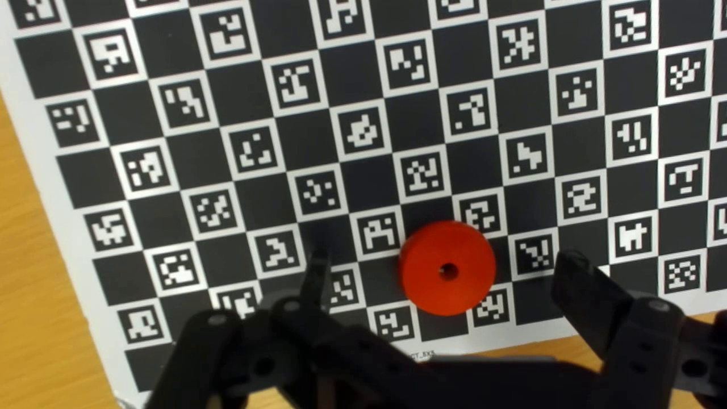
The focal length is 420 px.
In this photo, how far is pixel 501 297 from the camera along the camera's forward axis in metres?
0.170

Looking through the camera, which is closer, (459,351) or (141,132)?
(141,132)

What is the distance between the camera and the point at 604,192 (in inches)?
6.36

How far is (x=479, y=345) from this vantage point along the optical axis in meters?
0.175

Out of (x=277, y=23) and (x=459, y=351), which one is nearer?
(x=277, y=23)

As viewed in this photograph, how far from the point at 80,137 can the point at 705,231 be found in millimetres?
241

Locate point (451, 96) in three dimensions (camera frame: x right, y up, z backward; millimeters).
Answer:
(31, 40, -150)

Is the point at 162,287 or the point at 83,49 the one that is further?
the point at 162,287

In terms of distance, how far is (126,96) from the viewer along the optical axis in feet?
0.478

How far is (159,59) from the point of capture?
143 mm

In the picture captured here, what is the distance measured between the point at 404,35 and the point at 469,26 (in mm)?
23

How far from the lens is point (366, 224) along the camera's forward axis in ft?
0.527

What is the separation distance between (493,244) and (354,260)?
0.181 feet

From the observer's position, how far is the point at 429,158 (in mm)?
155

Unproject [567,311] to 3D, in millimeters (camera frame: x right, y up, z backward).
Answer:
(72, -37, -149)

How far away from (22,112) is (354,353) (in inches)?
5.72

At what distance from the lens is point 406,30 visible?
0.144 meters

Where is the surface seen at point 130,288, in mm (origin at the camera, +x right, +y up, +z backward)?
(-91, -32, -163)

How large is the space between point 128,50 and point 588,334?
0.592 ft

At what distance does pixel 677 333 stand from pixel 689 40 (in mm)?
109

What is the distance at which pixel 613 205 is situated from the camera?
163 millimetres
